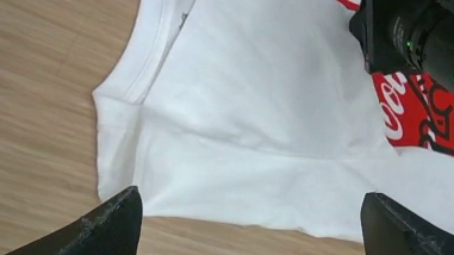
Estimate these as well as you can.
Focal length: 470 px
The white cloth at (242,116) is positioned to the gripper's left.
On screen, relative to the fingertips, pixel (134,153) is higher.
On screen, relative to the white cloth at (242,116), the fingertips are lower.
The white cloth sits 16.7 in from the camera.
